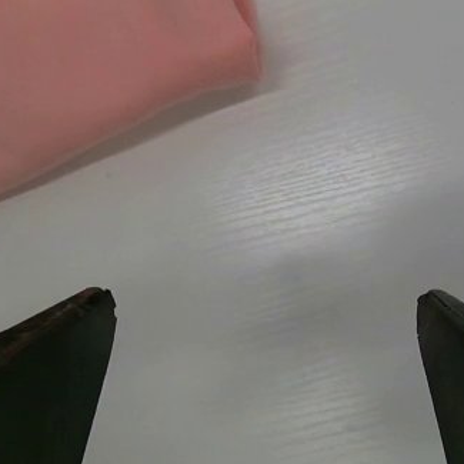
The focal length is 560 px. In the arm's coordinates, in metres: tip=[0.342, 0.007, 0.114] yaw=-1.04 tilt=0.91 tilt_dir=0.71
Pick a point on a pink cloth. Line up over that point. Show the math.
Pink cloth: pixel (9, 23)
Going straight down, the gripper lands at: (322, 270)
Gap right in the picture ≈ -0.122 m
Gap up in the picture ≈ 0.105 m
Picture right, in the arm's axes = (cos(yaw), sin(yaw)) = (cos(-1.04), sin(-1.04)) = (0.506, -0.862)
Picture up, in the arm's axes = (-sin(yaw), cos(yaw)) = (0.862, 0.506)
Move = gap right × picture right + gap up × picture up = -0.122 × (0.506, -0.862) + 0.105 × (0.862, 0.506) = (0.029, 0.158) m
Target = tip + move = (0.342, 0.007) + (0.029, 0.158) = (0.371, 0.165) m
Distance to move = √(0.029² + 0.158²) = 0.161 m
Lined up already (within 0.02 m)? 0.161 ≥ 0.02, so no
